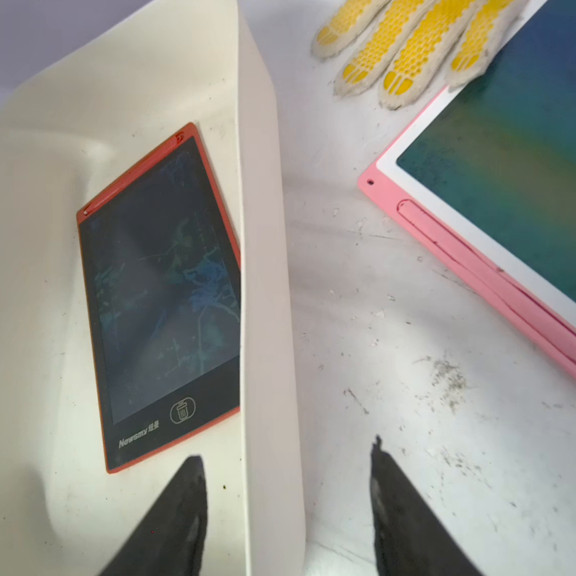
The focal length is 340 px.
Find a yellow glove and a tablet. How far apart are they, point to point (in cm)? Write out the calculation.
Yellow glove: at (440, 15), depth ≈ 22.1 cm
Tablet: at (159, 248), depth ≈ 26.2 cm
Difference in the image plane ≈ 23.9 cm
Depth difference = 26.2 - 22.1 = 4.1 cm
Total distance = sqrt(difference in the image plane^2 + depth difference^2) = sqrt(23.9^2 + 4.1^2) = 24.2 cm
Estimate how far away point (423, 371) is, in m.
0.182
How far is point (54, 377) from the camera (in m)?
0.284
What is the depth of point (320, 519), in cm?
18.4
